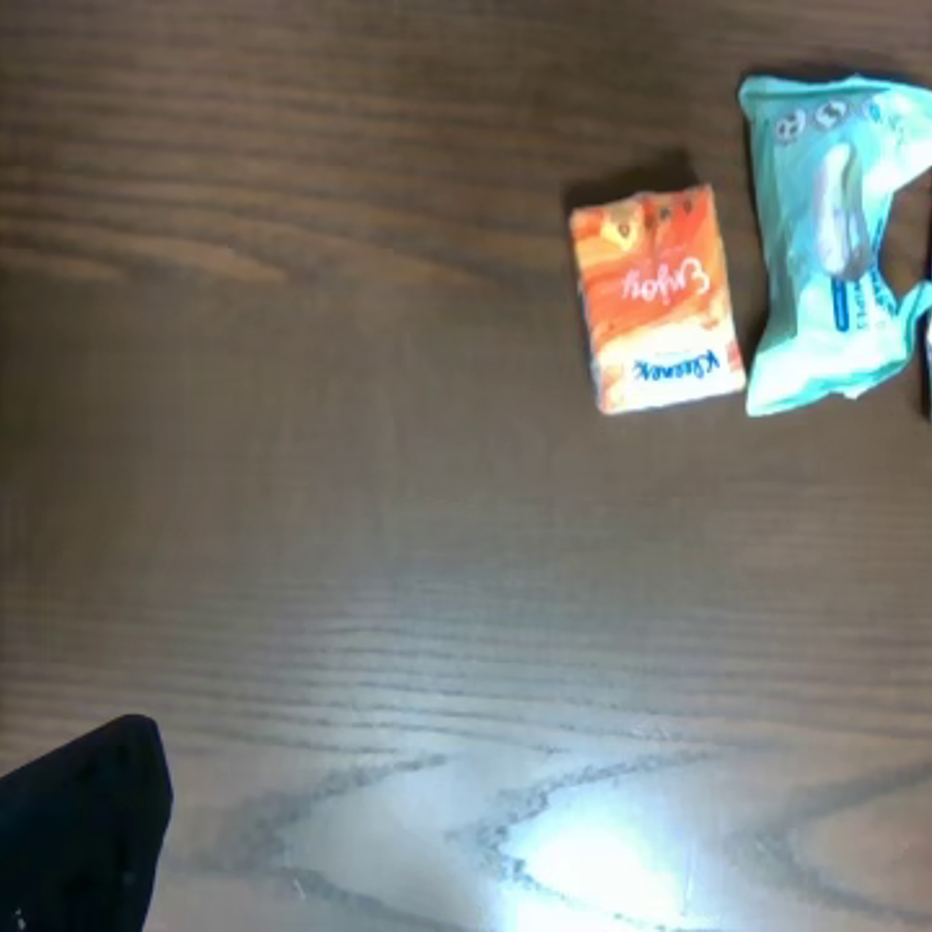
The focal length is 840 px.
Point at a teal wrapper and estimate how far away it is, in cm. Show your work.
Pixel: (850, 133)
Opposite edges: (860, 79), (865, 390)
Size in pixels = √((865 - 860)² + (390 - 79)²) = 311 px
Real size ≈ 10.7 cm
Distance from the camera = focal length · real size / size in pixels = 840 · 10.7 / 311 = 28.9 cm
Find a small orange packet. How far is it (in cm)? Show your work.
Pixel: (643, 236)
Opposite edges: (639, 195), (674, 402)
Size in pixels = √((674 - 639)² + (402 - 195)²) = 210 px
Real size ≈ 7.5 cm
Distance from the camera = focal length · real size / size in pixels = 840 · 7.5 / 210 = 30.0 cm
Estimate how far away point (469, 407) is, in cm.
32.2
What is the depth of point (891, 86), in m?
0.285
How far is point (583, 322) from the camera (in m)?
0.324
